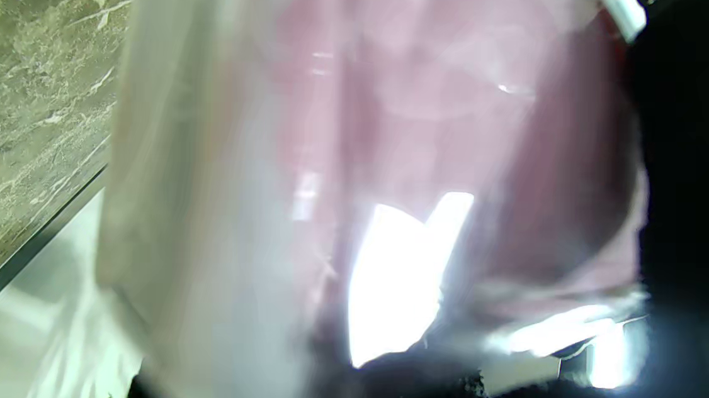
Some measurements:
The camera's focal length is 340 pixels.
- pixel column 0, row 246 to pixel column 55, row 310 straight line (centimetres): 16.0
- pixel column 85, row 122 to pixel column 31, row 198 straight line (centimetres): 9.9
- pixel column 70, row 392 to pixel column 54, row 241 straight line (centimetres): 20.9
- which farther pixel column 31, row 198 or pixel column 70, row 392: pixel column 70, row 392
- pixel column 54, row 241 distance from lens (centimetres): 49.0
